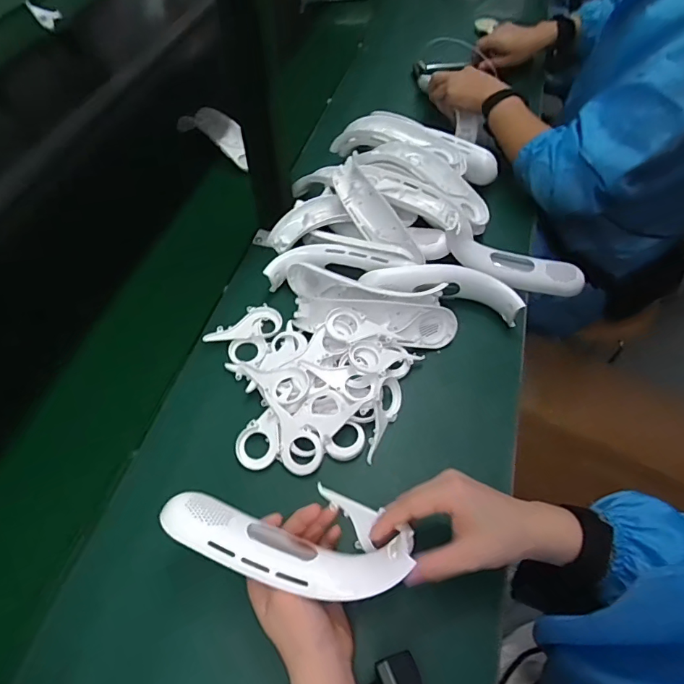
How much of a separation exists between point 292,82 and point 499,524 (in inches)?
37.40

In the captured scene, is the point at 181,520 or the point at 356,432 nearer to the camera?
the point at 181,520

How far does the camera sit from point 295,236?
637 mm

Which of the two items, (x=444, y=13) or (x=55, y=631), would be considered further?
(x=444, y=13)

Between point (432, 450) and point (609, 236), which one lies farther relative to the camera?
point (609, 236)

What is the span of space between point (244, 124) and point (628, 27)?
0.514 metres

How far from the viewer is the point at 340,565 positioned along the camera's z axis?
370 millimetres

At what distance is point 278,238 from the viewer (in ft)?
2.118

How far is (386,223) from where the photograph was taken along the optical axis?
2.120 feet

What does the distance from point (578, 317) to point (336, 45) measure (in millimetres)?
822

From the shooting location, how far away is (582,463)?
72.2 cm

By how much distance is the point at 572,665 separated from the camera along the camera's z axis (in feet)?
1.107

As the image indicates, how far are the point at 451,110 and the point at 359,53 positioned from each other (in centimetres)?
34.6

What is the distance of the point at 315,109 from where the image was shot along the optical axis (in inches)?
36.23

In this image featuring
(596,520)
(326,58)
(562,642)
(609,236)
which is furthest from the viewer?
(326,58)

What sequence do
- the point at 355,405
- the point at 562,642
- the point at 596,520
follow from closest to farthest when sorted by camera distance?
1. the point at 562,642
2. the point at 596,520
3. the point at 355,405

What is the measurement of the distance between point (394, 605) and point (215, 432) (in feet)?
0.816

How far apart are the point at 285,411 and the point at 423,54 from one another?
0.880 m

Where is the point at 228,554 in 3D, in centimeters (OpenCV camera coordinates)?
(-8.8, 16.4, 36.3)

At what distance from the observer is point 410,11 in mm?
1147

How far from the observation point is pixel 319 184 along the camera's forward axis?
2.326 ft

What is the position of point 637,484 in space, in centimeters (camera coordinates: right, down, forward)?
(42.7, 20.6, 68.3)

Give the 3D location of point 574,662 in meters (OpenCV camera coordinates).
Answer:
(0.166, 0.229, 0.337)
